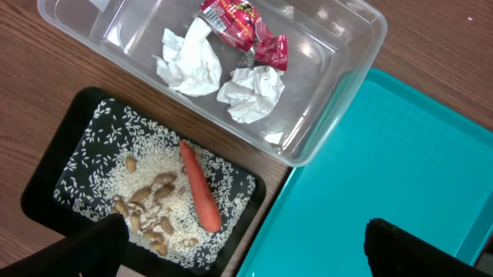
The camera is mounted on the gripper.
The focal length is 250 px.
end effector tip to the carrot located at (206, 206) distance: 245 mm
Image-frame vertical shift to point the gripper at the red wrapper located at (233, 18): Up
the black tray located at (54, 215) side-to-side offset relative to the gripper: 268 mm to the left
